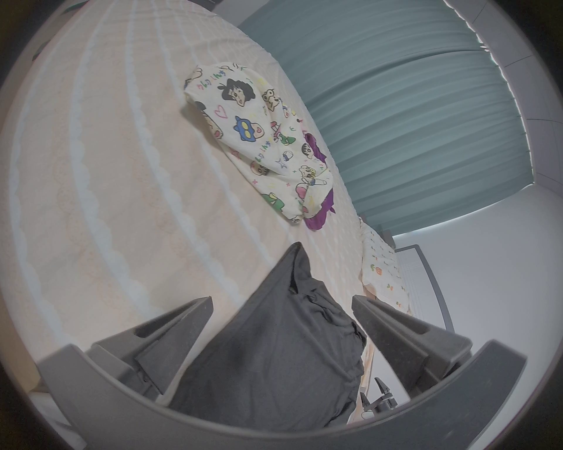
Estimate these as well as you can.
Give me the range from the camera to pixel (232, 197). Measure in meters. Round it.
Roughly 0.20 m.
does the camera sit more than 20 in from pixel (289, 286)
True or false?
False.
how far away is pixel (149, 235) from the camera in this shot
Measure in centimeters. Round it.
Roughly 11 cm.
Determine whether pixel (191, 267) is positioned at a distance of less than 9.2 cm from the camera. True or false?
False.
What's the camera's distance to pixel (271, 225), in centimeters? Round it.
I'd estimate 26 cm.
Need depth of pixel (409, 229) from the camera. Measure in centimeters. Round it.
Roughly 131 cm from the viewpoint.
